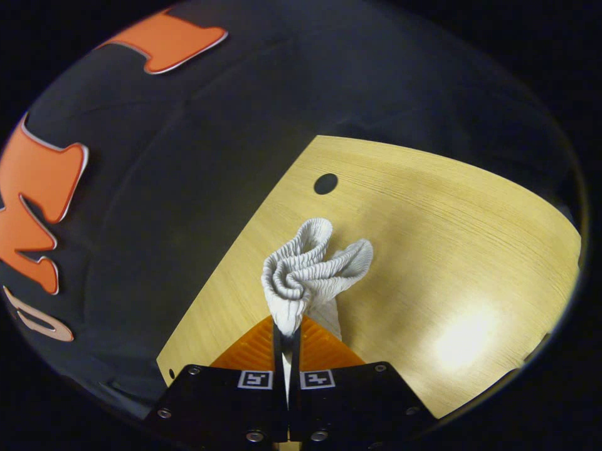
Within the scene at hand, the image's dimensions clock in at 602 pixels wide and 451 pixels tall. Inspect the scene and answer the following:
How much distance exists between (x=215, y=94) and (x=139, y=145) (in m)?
0.17

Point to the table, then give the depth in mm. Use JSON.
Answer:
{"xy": [444, 250], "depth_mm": 167}

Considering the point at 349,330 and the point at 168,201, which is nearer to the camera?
the point at 349,330

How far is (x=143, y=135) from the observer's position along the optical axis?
0.23 metres

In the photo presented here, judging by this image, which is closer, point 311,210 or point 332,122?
point 311,210

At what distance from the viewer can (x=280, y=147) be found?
0.43m

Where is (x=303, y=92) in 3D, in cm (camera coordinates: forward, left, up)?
(36.7, -1.4, 34.7)

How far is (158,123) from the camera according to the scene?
0.762 ft

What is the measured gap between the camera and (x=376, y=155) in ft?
0.97

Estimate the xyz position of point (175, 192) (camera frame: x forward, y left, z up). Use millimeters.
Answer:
(329, 241, 75)

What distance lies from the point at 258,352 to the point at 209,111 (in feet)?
1.30

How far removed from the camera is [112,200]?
0.24 m

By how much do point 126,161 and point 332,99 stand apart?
454 millimetres

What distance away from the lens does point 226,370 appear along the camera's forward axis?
60mm

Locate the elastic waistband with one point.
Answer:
(310, 262)

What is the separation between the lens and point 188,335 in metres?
0.33

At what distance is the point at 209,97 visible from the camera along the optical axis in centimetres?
26.4

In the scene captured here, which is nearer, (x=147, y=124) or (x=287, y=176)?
(x=147, y=124)

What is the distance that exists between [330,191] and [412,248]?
0.17m
